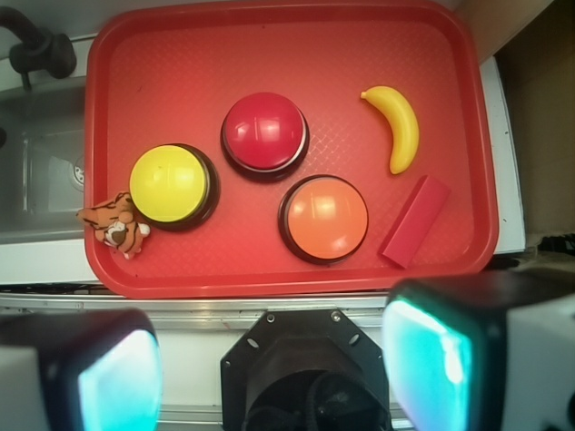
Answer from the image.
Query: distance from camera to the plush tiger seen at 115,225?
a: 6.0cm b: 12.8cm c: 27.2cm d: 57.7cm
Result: c
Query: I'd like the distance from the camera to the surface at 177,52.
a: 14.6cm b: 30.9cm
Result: b
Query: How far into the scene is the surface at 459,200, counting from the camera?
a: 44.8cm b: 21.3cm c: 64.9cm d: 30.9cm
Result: d
